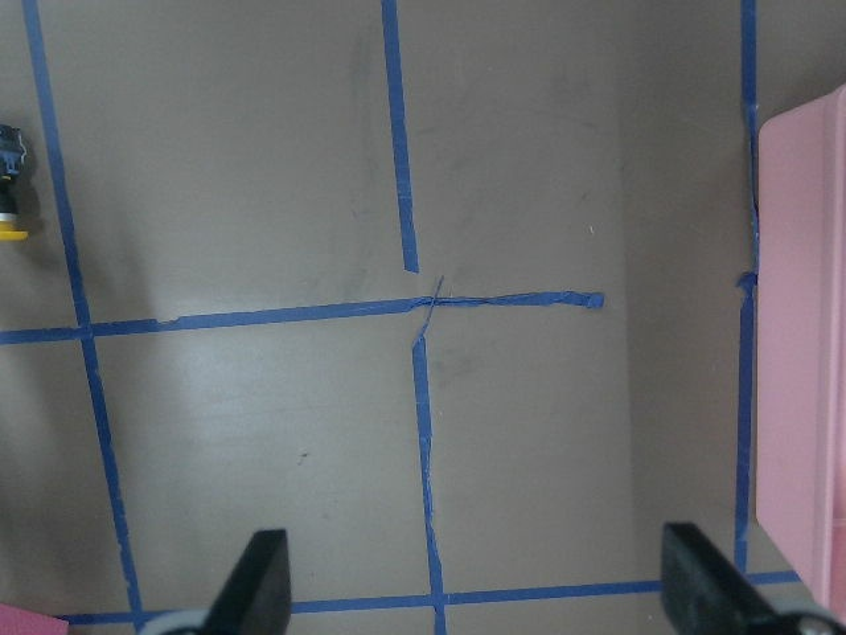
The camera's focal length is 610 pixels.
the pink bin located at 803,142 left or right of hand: right
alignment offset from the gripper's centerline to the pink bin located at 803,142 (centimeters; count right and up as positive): (20.9, 14.3)
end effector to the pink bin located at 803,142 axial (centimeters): 21.0
